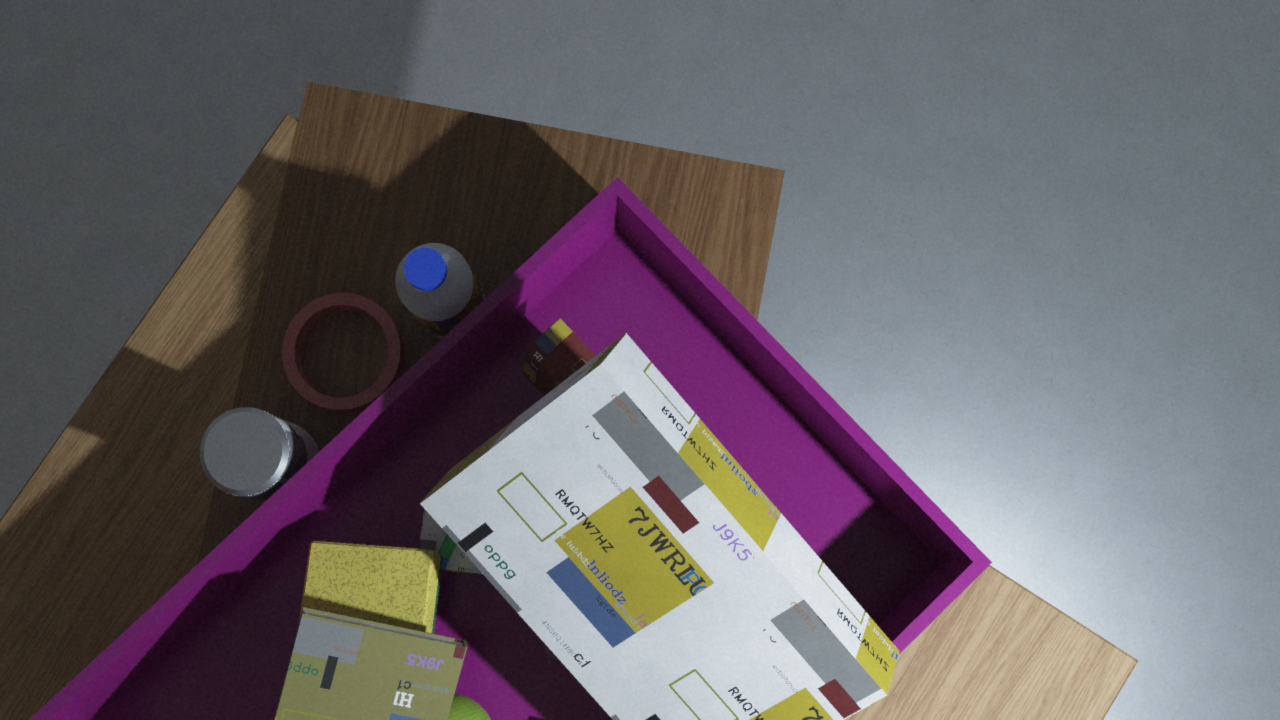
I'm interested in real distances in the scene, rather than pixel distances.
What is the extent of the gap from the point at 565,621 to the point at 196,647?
33.2 centimetres

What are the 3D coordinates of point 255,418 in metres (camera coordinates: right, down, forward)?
(-0.285, 0.043, 1.137)

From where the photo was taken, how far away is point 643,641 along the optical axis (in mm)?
1086

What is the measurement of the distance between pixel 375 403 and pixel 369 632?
6.64 inches

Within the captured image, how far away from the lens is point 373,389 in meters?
1.239

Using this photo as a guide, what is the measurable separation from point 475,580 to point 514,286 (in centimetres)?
25.1

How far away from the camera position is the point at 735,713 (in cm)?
108.6

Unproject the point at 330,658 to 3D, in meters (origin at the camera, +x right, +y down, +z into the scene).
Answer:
(-0.220, 0.212, 1.090)

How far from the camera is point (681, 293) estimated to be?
1.270m

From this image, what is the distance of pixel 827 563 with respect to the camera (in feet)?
4.070

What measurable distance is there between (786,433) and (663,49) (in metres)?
0.876

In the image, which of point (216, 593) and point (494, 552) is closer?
point (494, 552)

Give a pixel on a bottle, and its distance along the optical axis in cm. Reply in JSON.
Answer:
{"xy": [437, 287], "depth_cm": 112.5}

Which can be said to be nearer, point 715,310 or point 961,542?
point 961,542

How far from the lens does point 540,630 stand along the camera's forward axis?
3.642 ft

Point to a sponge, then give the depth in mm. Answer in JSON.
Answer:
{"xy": [374, 583], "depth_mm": 1159}

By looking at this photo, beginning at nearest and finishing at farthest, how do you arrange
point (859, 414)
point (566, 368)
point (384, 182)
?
1. point (566, 368)
2. point (384, 182)
3. point (859, 414)

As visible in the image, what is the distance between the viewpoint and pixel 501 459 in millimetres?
1062

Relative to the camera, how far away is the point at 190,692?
4.023 feet
